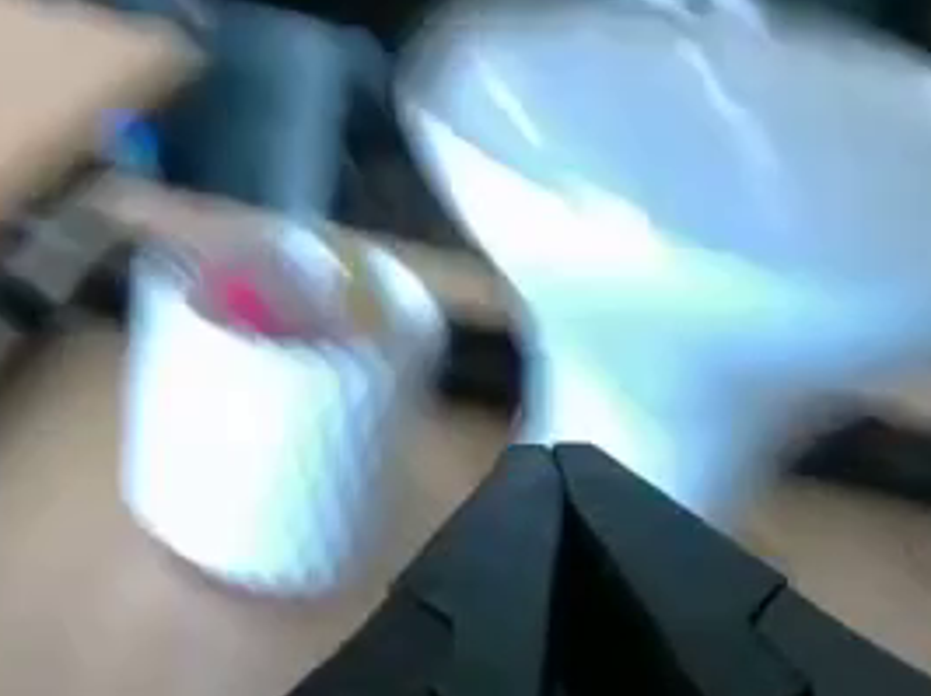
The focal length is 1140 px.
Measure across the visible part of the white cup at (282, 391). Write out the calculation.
Actual span ≈ 16.0 cm
Opposite edges: (271, 593), (292, 230)
Apparent span = √((292 - 271)² + (593 - 230)²) = 364 px
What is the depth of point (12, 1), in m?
1.183
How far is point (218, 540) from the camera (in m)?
0.479
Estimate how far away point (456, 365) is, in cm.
64.9
